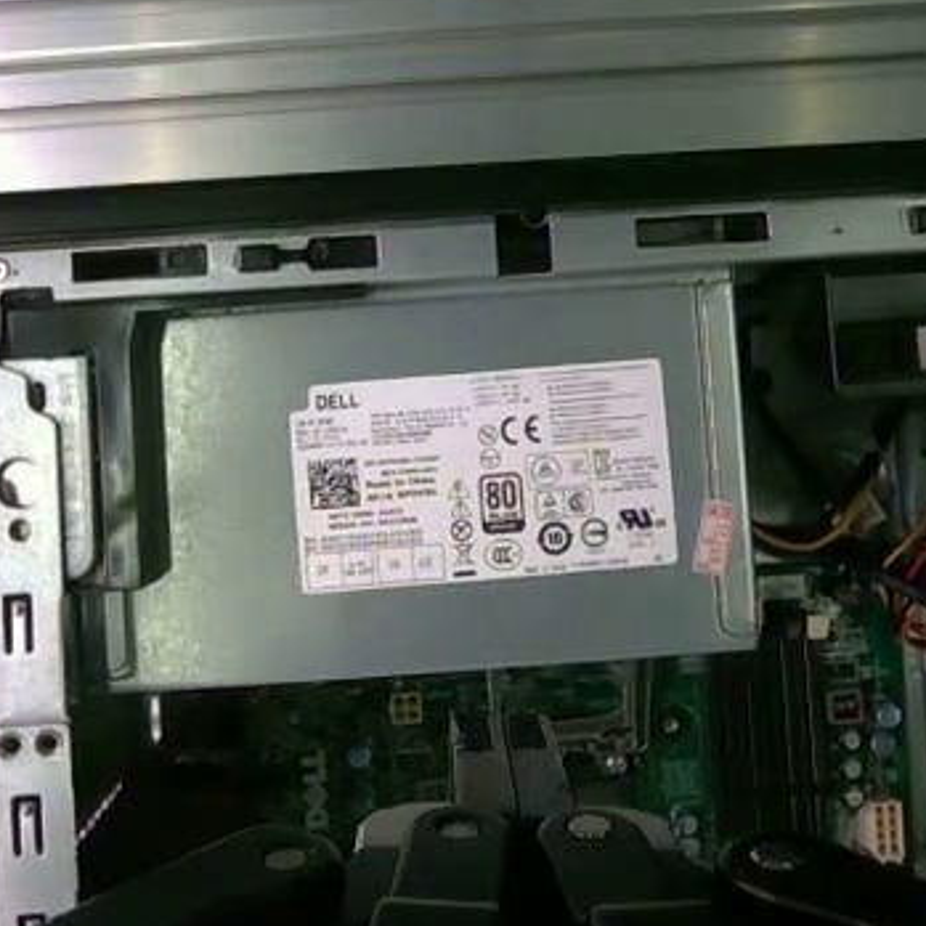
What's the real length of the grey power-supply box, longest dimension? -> 11.8 cm.
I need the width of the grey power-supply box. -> 7.5 cm.
